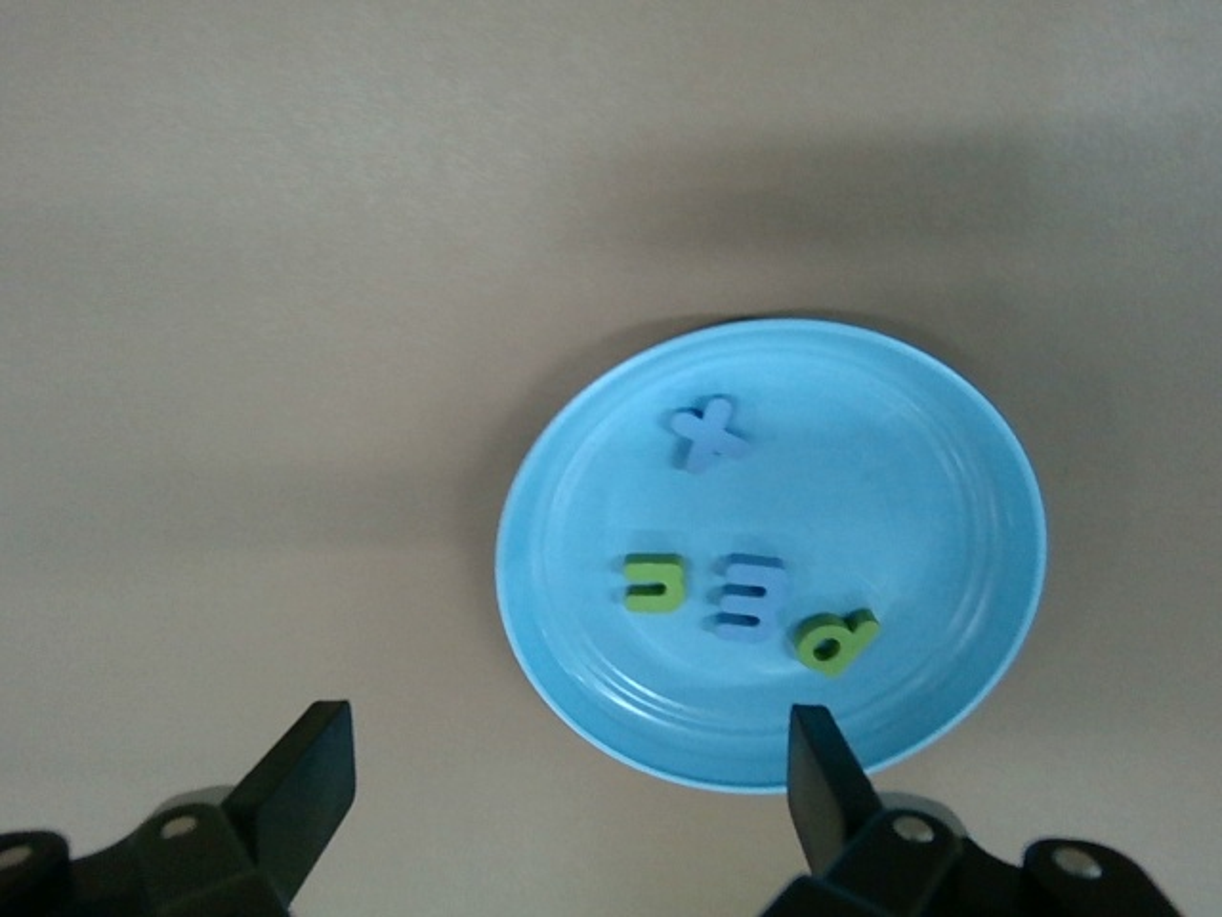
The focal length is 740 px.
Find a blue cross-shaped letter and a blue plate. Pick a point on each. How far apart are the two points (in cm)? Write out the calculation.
Blue cross-shaped letter: pixel (707, 425), depth ≈ 27.2 cm
Blue plate: pixel (850, 463), depth ≈ 28.0 cm
Gap in the image plane ≈ 5.7 cm
Depth gap = 28.0 - 27.2 = 0.8 cm
Total distance = sqrt(gap in the image plane^2 + depth gap^2) = sqrt(5.7^2 + 0.8^2) = 5.8 cm
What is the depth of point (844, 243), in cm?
25.4
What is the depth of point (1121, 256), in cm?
25.1
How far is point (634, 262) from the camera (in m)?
0.26
